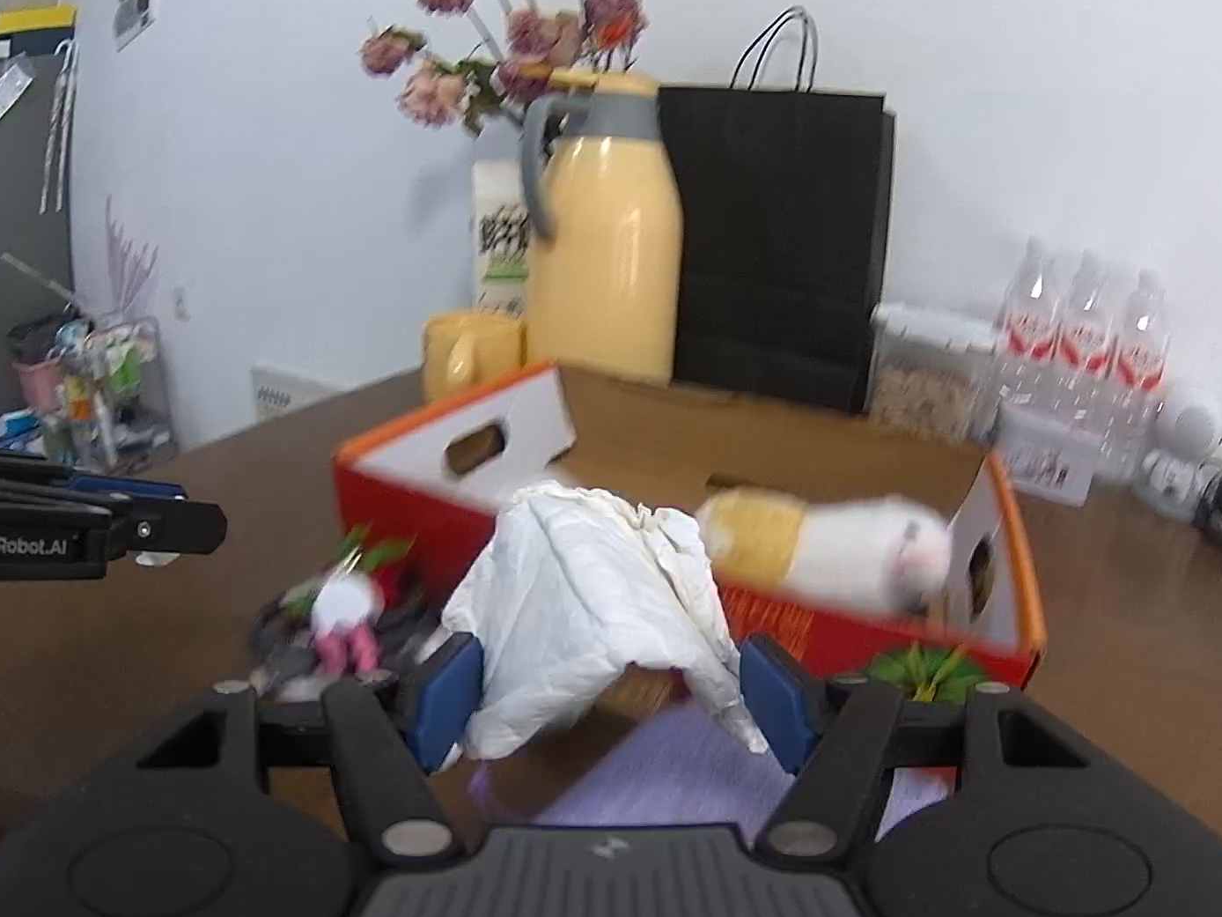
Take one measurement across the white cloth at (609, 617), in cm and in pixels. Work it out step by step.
Physical size ≈ 6.4 cm
Edge pixels: (443, 621), (723, 615)
Size in the image = √((723 − 443)² + (621 − 615)²) = 280 px
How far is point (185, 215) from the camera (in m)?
1.282
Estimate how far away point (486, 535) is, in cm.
27.8
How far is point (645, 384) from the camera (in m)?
0.471
